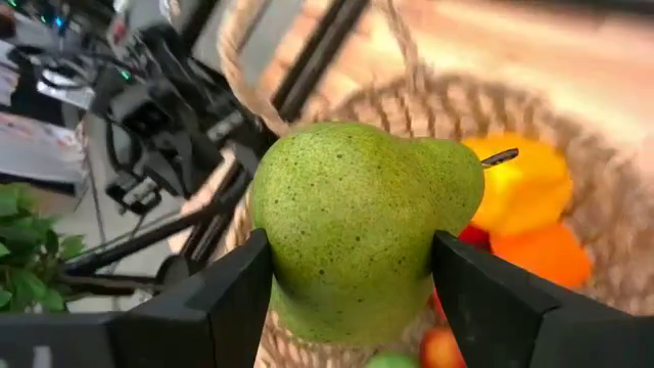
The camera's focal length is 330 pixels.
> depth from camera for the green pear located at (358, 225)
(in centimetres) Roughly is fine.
around 9 centimetres
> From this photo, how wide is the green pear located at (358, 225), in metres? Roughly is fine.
around 0.06 metres
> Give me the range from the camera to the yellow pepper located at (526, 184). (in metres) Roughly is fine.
around 0.23 metres
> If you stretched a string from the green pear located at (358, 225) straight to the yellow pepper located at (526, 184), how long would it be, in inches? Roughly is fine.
around 8 inches
